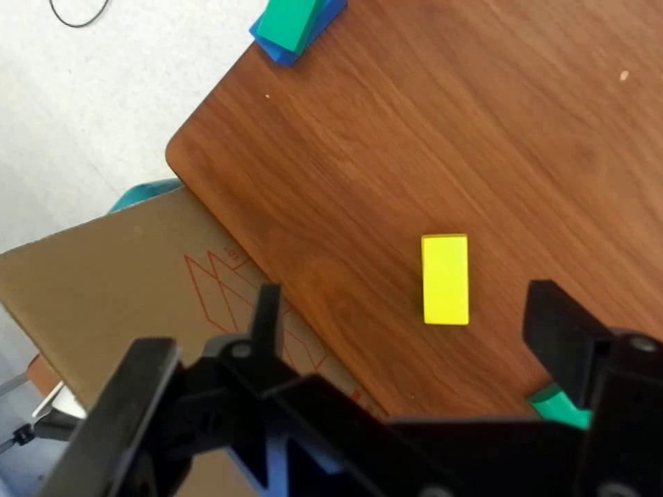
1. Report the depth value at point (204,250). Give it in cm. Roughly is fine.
40 centimetres
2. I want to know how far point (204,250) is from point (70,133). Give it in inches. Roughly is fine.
48 inches
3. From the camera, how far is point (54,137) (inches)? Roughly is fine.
55 inches
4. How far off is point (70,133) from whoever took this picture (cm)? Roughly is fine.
139 centimetres
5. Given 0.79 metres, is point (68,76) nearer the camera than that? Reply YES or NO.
NO
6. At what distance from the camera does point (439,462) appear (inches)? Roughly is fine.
3 inches
